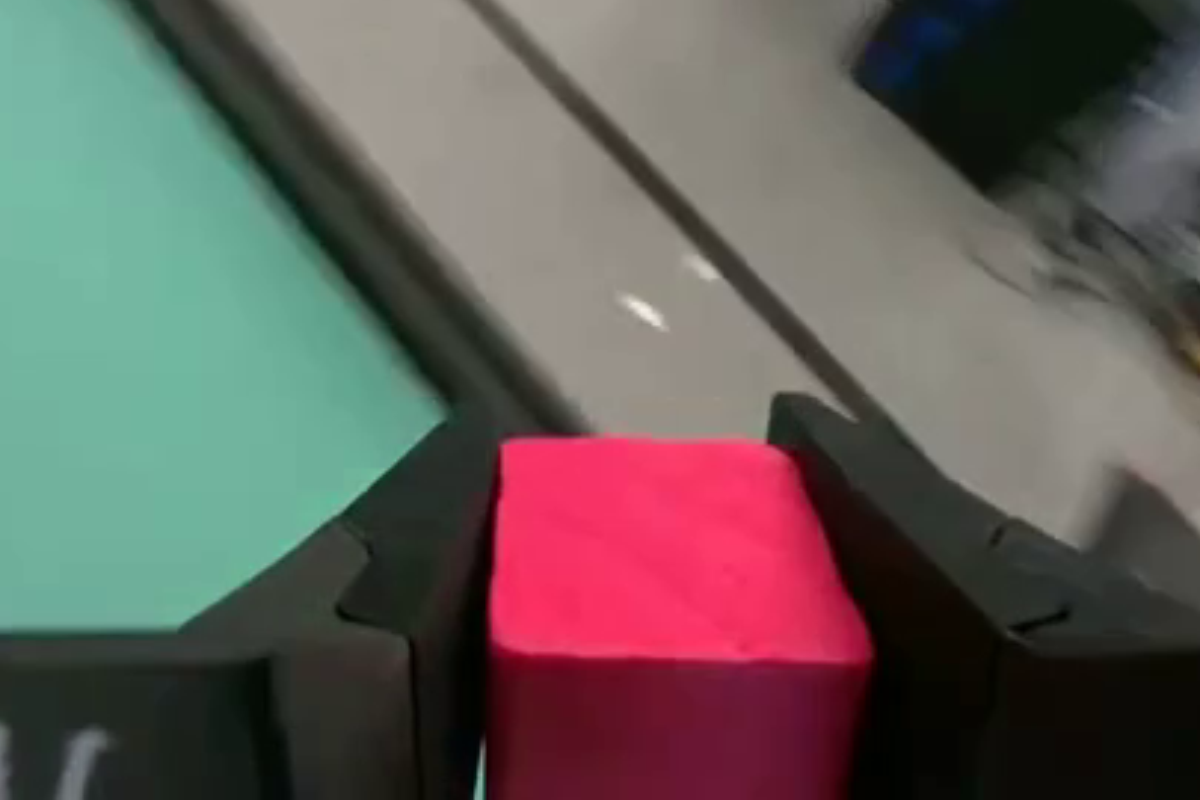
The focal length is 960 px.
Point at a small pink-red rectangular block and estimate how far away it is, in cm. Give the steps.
Position in the image: (674, 597)
Opposite edges: (487, 619), (863, 619)
Size in the image = 863 - 487 = 376 px
True size ≈ 3.1 cm
Distance = focal length · true size / size in the image = 960 · 3.1 / 376 = 7.9 cm
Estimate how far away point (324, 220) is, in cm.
23.8
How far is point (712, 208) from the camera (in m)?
1.739
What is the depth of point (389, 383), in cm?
23.2
